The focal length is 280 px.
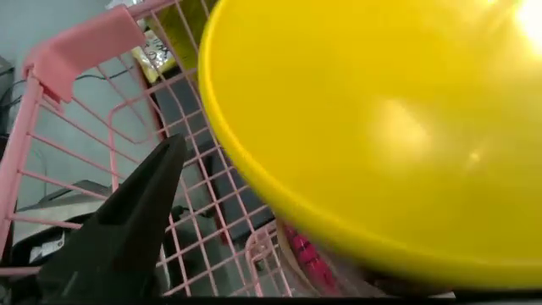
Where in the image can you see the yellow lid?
[382,127]

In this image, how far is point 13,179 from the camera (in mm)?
142

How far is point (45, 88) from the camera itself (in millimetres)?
193

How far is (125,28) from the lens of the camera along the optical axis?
21.6cm

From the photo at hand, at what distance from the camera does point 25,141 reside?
0.522 ft

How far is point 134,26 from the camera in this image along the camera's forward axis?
0.218m

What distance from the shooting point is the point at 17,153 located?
152mm
